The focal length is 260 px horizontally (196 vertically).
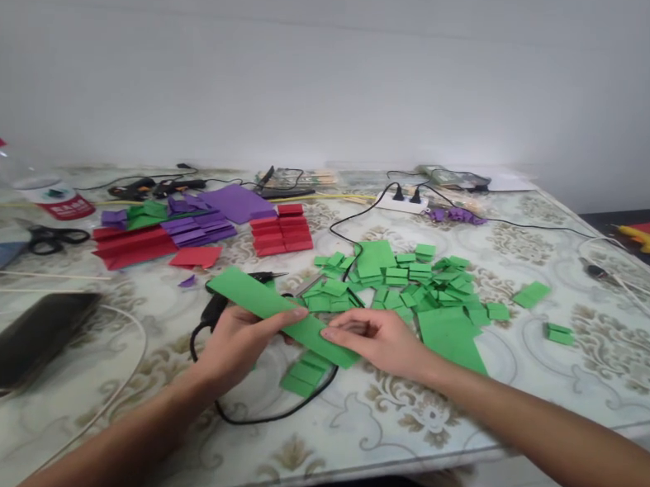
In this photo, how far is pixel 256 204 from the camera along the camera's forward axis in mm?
658

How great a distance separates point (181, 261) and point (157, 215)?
0.161 m

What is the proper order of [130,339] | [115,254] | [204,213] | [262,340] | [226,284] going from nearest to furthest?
[262,340] → [226,284] → [130,339] → [115,254] → [204,213]

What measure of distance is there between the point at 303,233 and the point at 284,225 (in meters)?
0.047

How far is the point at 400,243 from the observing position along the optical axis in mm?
548

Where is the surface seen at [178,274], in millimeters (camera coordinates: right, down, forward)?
(-247, 71, 511)

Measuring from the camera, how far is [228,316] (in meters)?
0.313

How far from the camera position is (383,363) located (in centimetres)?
26.5

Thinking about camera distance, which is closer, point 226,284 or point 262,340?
point 262,340

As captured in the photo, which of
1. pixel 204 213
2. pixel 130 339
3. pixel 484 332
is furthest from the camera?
pixel 204 213

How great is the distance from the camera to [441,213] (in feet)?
1.958

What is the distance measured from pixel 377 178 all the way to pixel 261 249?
19.28 inches

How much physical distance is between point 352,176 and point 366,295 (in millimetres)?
542

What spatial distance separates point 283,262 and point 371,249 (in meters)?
0.172

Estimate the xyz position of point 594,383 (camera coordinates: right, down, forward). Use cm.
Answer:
(36.5, 25.4, 29.8)

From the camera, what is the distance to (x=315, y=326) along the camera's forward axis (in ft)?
1.041

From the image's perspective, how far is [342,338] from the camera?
29.6 centimetres

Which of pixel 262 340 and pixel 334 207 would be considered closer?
pixel 262 340

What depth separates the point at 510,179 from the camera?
0.723 metres

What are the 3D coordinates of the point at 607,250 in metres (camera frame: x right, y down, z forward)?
(0.637, 0.022, 0.490)

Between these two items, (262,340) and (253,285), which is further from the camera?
(253,285)

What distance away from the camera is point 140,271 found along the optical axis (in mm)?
523

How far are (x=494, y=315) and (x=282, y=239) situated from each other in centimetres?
41.7
